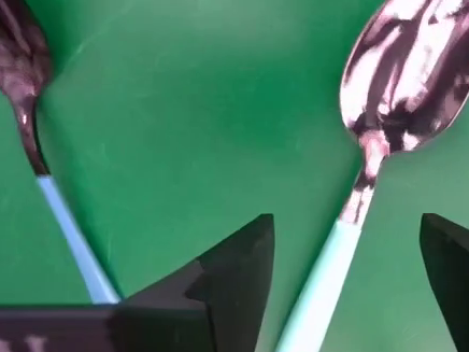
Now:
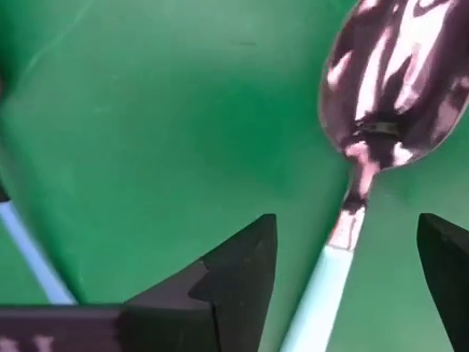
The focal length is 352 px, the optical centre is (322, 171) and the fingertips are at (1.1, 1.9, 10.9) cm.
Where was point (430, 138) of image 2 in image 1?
[434, 127]
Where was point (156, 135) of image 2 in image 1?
[186, 119]
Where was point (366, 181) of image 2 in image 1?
[376, 163]
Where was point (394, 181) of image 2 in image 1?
[400, 167]
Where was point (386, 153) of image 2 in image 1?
[395, 139]
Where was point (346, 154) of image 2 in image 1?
[359, 139]
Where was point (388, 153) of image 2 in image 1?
[397, 139]
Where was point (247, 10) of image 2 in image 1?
[273, 9]
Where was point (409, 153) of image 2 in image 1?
[415, 140]
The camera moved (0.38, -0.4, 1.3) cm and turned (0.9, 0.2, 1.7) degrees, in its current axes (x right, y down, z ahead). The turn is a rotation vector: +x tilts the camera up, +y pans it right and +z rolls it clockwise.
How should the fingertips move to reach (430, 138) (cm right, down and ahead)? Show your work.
Match in image 1: (434, 127)
Lens distortion: small
Corrected for the turn = (434, 127) rotated by (-0.9, -0.2, -1.7) degrees = (431, 129)
Parallax in y = 129 - 138 = -9 px, too small to triangulate
Depth by eye ≈ 9.6 cm
Right of the camera = (x - centre x) × depth / focal length = (430 - 322) × 9.6 / 352 = 2.9 cm
Down from the camera = (y - centre y) × depth / focal length = (138 - 171) × 9.6 / 352 = -0.9 cm
From the fingertips = (right, down, depth) - fingertips = (2.9, -0.9, 9.6) - (1.1, 1.9, 10.9) = (1.8, -2.8, -1.3) cm
Is that point where the fingertips would close? no
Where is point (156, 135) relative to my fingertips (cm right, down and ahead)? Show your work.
Match in image 1: (186, 119)
Lens distortion: small
Corrected for the turn = (186, 119) rotated by (-0.9, -0.2, -1.7) degrees = (183, 129)
Parallax in x = 183 - 156 = 27 px
Pixels from centre = 183 - 322 = -139 px
Depth = (focal length × move right - pixels from centre × move ahead) / parallax = (352 × 0.38 - (-139) × 1.3) / 27 = (133.76 - (-180.7)) / 27 = 314.46 / 27 = 11.6 cm
Right of the camera = (x - centre x) × depth / focal length = (156 - 322) × 11.6 / 352 = -5.5 cm
Down from the camera = (y - centre y) × depth / focal length = (135 - 171) × 11.6 / 352 = -1.2 cm
From the fingertips = (right, down, depth) - fingertips = (-5.5, -1.2, 11.6) - (1.1, 1.9, 10.9) = (-6.6, -3.1, 0.7) cm
Is that point where the fingertips would close? no
